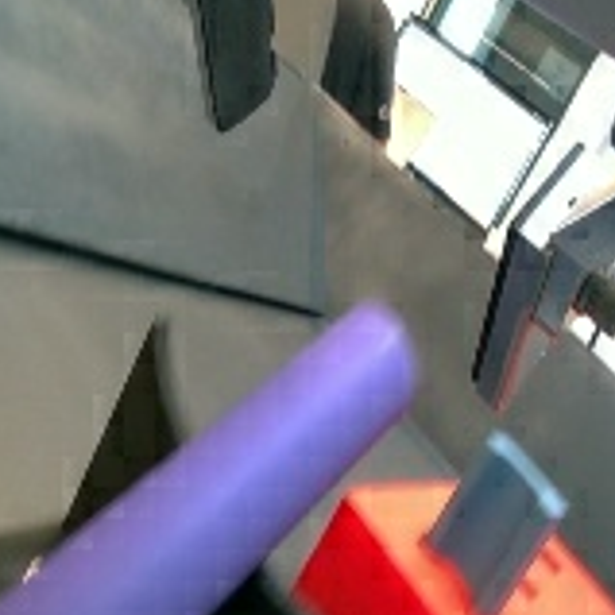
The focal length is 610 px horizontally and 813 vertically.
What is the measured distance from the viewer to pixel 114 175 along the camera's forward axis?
16.52 inches

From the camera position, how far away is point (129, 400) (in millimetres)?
208

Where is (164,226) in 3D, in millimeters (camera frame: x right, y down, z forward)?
(-106, -45, 456)

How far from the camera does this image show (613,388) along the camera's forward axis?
0.53m

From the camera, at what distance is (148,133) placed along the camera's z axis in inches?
17.95

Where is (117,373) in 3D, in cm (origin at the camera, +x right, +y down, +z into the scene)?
(-10.1, 2.7, 32.6)

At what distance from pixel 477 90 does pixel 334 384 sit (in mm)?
2395

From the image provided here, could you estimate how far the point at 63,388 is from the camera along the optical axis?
286mm

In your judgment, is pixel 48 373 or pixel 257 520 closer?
pixel 257 520

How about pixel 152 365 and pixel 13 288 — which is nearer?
pixel 152 365

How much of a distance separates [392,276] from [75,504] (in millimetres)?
455

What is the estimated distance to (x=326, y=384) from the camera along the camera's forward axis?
17.8cm

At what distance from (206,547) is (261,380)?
0.951 feet

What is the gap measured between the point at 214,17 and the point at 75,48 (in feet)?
0.98

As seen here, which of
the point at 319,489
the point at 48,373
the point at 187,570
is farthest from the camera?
the point at 48,373

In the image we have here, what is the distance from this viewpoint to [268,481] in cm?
16.0

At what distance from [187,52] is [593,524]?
1.516 ft

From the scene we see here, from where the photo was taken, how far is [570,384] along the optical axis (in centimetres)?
54.5

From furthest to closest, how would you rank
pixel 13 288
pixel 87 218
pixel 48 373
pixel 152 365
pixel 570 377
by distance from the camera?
pixel 570 377 → pixel 87 218 → pixel 13 288 → pixel 48 373 → pixel 152 365

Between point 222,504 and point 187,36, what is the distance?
1.395 feet

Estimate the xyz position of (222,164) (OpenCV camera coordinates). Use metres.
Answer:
(-0.074, -0.093, 0.532)

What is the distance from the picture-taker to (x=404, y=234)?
63.6 cm

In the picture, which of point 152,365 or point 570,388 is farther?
point 570,388
